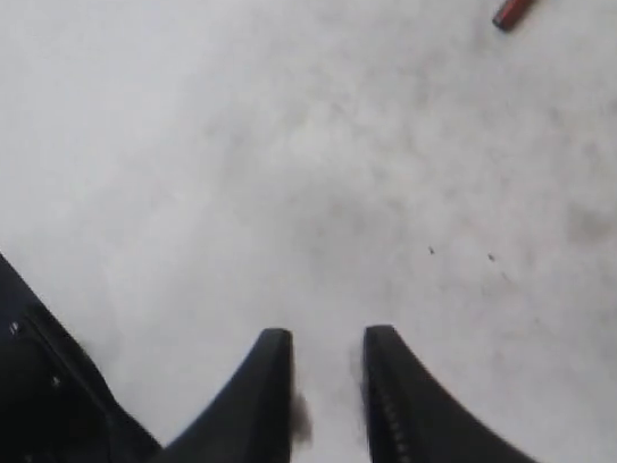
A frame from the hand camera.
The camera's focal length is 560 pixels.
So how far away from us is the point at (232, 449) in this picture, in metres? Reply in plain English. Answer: Seen from the camera, the point at (232, 449) lies at a depth of 0.074 m.
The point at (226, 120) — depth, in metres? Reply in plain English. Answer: From the viewpoint of this photo, the point at (226, 120) is 0.349 m away.
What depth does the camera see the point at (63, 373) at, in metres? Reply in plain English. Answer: From the look of it, the point at (63, 373) is 0.441 m from the camera.
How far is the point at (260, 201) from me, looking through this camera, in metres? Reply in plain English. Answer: The point at (260, 201) sits 0.333 m from the camera.
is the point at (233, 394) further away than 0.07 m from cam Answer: Yes
